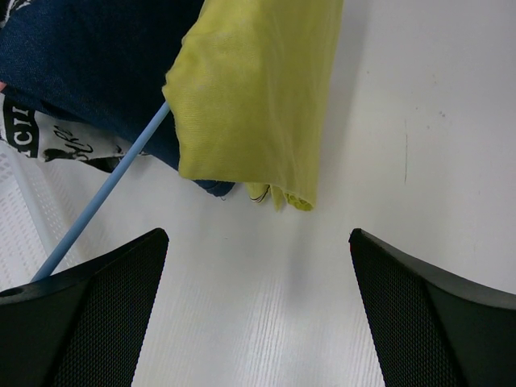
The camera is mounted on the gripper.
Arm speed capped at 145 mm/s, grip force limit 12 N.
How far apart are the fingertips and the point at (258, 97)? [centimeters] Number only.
6.1
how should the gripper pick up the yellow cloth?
Pinch a loose fold gently and lift slowly so it doesn't snag or drag the other fabric along.
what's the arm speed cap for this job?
The arm speed cap is 145 mm/s.
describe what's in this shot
Two dark gripper fingers point at a pale surface where yellow fabric, dark navy fabric and a black-and-white printed cloth are bunched up, with a thin blue-grey rod crossing the left side.
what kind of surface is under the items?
A plain, smooth, whitish surface with a faint dark mark on it.
